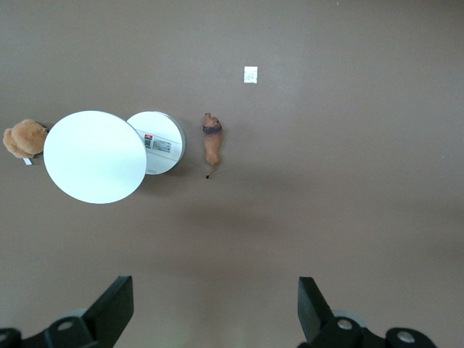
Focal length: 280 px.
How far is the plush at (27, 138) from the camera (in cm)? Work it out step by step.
True size ≈ 7.9 cm
Endpoints: (7, 149), (46, 129)
Size in pixels = √((46 - 7)² + (149 - 129)²) = 44 px
Depth = focal length × true size / size in pixels = 280 × 7.9 / 44 = 50.3 cm
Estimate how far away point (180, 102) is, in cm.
53.4
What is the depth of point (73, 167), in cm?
33.9
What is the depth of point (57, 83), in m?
0.53
